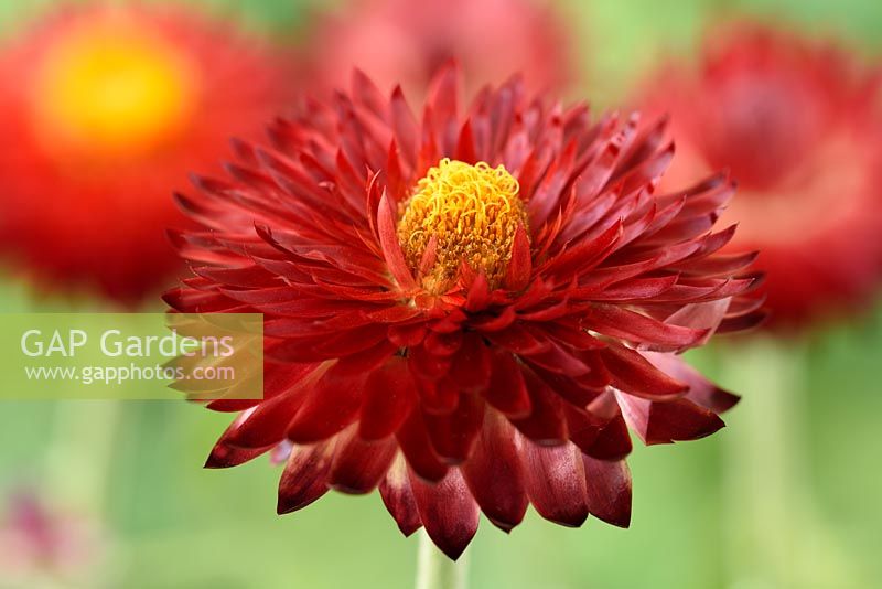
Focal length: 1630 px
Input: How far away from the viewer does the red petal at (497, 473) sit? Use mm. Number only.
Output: 138
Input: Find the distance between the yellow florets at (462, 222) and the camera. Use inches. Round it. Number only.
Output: 6
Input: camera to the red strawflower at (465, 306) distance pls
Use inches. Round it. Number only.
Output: 6
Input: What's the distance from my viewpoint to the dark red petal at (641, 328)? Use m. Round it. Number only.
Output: 0.14
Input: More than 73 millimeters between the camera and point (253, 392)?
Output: Yes
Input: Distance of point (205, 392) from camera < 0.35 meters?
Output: Yes
